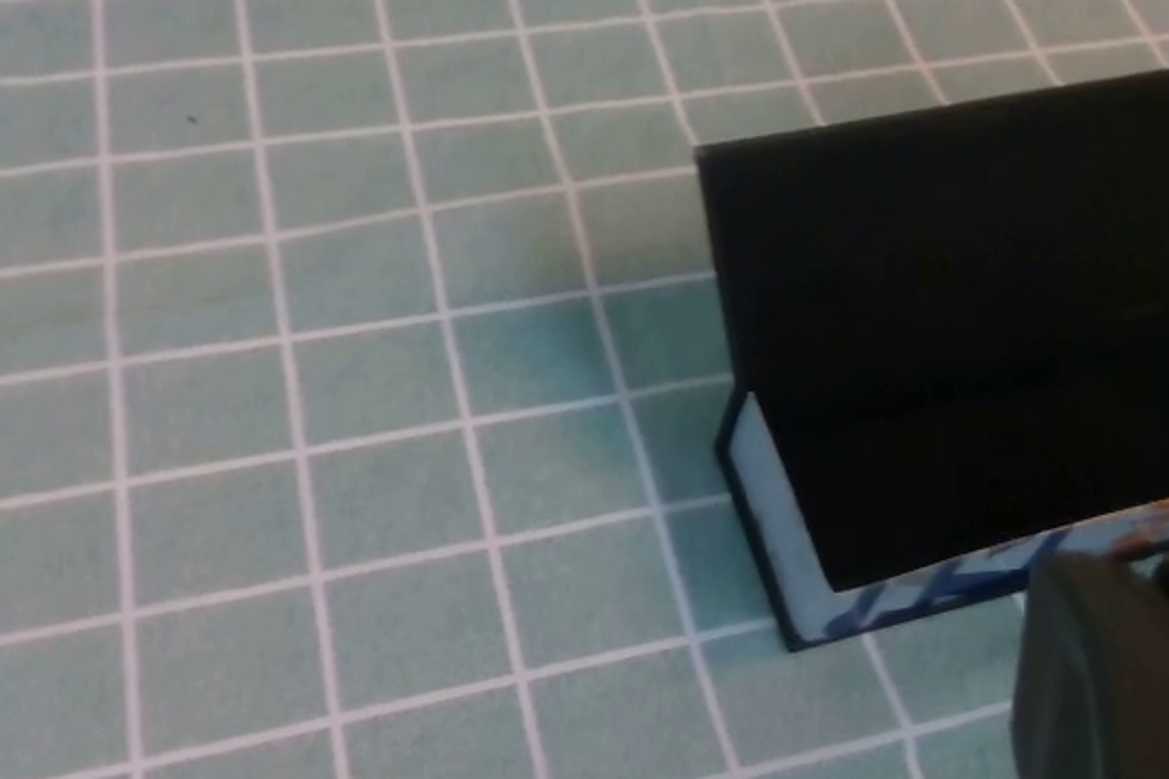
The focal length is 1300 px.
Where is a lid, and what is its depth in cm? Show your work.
Location: (905, 254)
Endpoints: (957, 106), (1001, 369)
Apparent size = √((1001 - 957)² + (369 - 106)²) = 267 px
Physical size ≈ 7.5 cm
Depth = focal length · physical size / apparent size = 1300 · 7.5 / 267 = 36.5 cm
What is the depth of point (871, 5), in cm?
50.7
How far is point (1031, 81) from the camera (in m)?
0.491
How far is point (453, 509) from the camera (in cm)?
37.5
